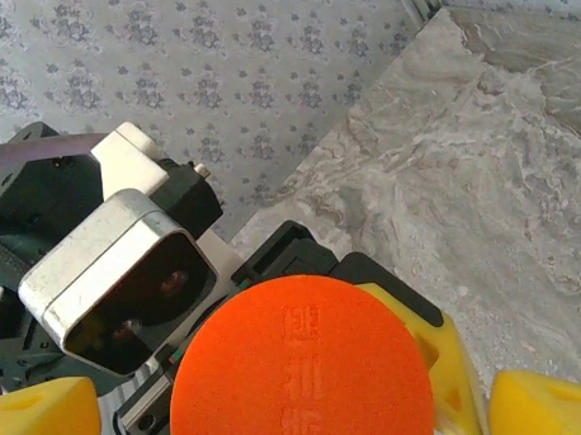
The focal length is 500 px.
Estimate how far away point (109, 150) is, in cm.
15.5
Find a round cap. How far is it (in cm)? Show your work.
Pixel: (302, 400)
Endpoints: (173, 395), (431, 395)
Size in the image = 431 - 173 = 258 px
True size: about 4.7 cm
Distance from the camera = focal length * true size / size in the image = 500 * 4.7 / 258 = 9.1 cm
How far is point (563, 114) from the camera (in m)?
0.530
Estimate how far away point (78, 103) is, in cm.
65.8
